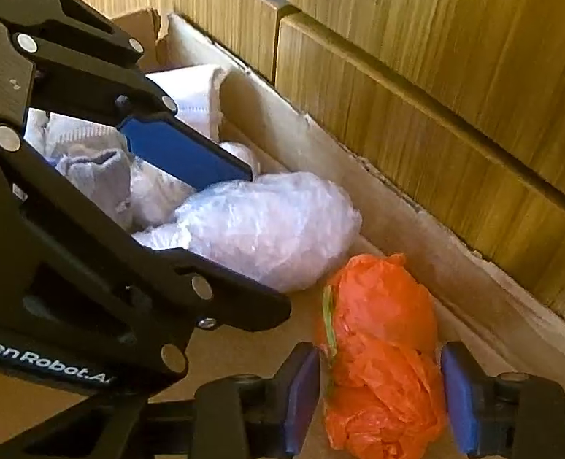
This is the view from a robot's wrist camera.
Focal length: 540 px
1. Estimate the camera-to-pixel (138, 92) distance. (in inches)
6.3
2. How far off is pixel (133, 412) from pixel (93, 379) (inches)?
0.7
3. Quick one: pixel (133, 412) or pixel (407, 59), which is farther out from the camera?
pixel (407, 59)
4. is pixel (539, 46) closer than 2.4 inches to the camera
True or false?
false
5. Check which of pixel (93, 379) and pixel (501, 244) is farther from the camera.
pixel (501, 244)
